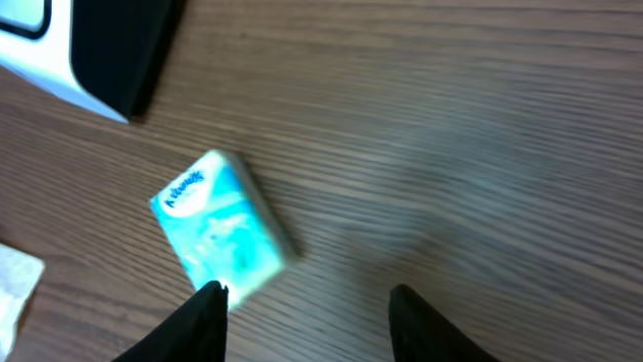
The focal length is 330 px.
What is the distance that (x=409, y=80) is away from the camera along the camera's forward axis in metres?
0.171

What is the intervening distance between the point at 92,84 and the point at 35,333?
18.9 centimetres

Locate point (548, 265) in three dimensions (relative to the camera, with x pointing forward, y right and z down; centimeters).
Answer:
(14.6, 10.0, 3.8)

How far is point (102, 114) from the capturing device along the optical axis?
231 millimetres

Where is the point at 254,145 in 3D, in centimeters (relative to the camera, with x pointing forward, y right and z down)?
(19.5, -4.0, -2.1)

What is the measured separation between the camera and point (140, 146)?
0.723ft

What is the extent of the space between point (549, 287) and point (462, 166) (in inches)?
2.53

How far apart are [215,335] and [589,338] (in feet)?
0.502

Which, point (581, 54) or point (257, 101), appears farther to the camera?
point (257, 101)

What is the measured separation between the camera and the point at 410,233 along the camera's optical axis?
164 millimetres

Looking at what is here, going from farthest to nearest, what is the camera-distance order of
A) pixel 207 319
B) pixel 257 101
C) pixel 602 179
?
1. pixel 257 101
2. pixel 602 179
3. pixel 207 319

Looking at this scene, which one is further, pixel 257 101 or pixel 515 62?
pixel 257 101

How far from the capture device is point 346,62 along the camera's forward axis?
7.19 inches

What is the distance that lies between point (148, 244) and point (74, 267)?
67 millimetres

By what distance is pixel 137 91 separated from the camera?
21.0cm

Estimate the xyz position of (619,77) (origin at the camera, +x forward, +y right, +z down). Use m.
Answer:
(0.145, 0.130, -0.045)

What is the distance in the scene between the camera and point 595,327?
5.48 inches

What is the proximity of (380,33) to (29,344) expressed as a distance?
1.040ft

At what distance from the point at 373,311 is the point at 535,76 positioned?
0.137 meters

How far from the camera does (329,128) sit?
18.2cm

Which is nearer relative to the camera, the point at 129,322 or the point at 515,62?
the point at 515,62

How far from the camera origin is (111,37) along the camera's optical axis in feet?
0.593

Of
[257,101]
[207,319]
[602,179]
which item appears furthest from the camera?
[257,101]
